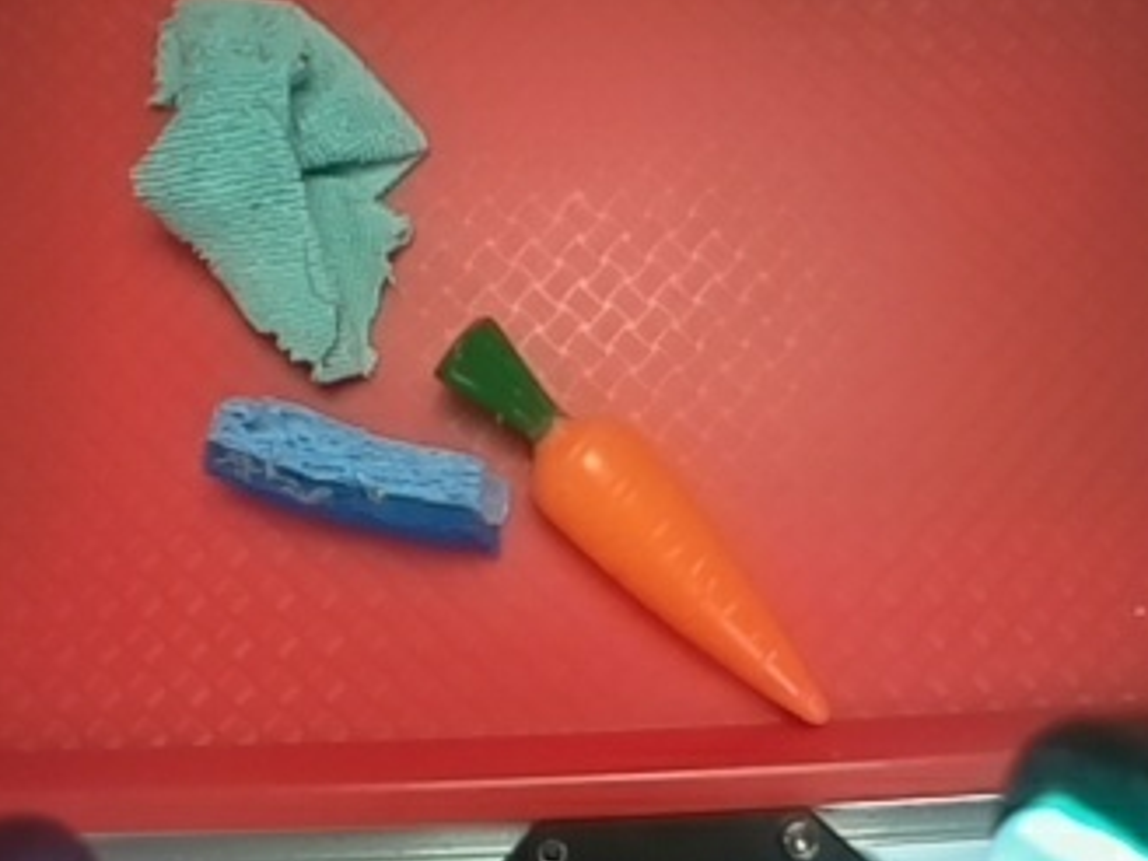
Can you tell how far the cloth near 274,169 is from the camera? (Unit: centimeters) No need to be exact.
The distance from the camera to the cloth near 274,169 is 28 cm.
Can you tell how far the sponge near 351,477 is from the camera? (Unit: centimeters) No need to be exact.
The distance from the camera to the sponge near 351,477 is 27 cm.
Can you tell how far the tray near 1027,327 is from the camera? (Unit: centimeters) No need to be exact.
The distance from the camera to the tray near 1027,327 is 29 cm.
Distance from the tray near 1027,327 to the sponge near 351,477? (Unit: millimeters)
distance from the sponge near 351,477 to the tray near 1027,327 is roughly 173 mm
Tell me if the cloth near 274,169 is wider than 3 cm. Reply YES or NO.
YES
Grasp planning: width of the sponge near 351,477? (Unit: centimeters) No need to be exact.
Width-wise, the sponge near 351,477 comes in at 2 cm.
